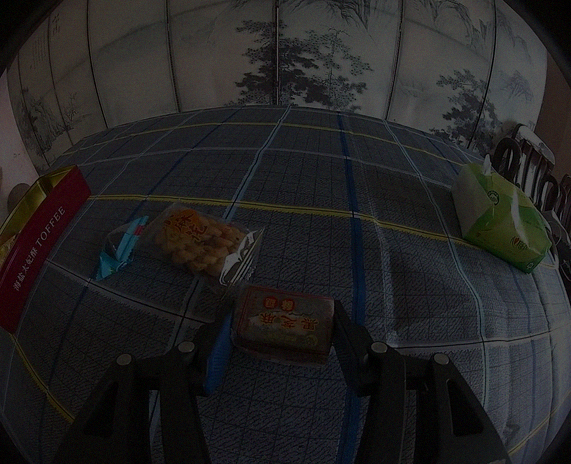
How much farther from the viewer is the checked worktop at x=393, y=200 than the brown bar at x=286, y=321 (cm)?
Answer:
The distance from the camera to the checked worktop at x=393, y=200 exceeds that to the brown bar at x=286, y=321 by 9.6cm.
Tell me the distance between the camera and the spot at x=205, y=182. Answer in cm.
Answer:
The distance from the camera to the spot at x=205, y=182 comes out to 20.8cm.
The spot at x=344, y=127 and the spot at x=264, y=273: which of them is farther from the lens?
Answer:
Comparing how far the spot at x=344, y=127 and the spot at x=264, y=273 are from the camera, the farther is the spot at x=344, y=127.
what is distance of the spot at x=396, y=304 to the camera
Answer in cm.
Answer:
The photo places the spot at x=396, y=304 at a depth of 12.3cm.
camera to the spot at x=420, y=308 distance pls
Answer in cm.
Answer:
The estimated depth of the spot at x=420, y=308 from the camera is 12.0cm.
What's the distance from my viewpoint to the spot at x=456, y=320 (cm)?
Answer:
The spot at x=456, y=320 lies at roughly 11.1cm from the camera.
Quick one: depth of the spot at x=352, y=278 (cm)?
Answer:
The spot at x=352, y=278 has a depth from the camera of 13.7cm.
